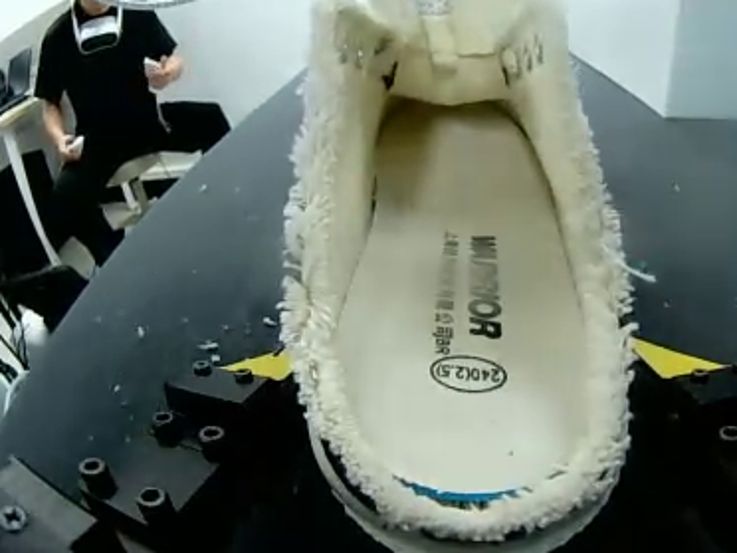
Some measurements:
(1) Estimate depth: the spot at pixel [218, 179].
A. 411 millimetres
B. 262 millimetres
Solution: B. 262 millimetres
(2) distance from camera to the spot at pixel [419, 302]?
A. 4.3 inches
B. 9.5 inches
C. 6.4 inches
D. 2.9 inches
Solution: A. 4.3 inches
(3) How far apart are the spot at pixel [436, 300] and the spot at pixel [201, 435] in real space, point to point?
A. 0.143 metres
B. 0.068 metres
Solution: B. 0.068 metres
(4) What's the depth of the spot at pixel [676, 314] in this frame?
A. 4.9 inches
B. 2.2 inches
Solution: A. 4.9 inches
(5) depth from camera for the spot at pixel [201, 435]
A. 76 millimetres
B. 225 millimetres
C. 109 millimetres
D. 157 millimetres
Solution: A. 76 millimetres
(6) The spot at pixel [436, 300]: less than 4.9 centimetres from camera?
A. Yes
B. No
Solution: B. No
